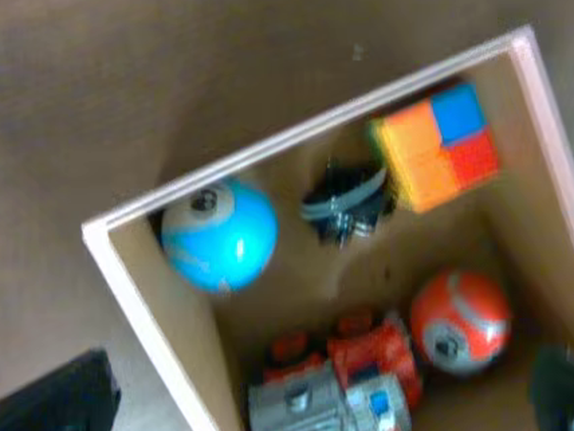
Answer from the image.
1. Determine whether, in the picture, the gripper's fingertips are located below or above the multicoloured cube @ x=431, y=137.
below
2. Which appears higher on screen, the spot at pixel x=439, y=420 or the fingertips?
the fingertips
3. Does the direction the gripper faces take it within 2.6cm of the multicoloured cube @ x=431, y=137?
no
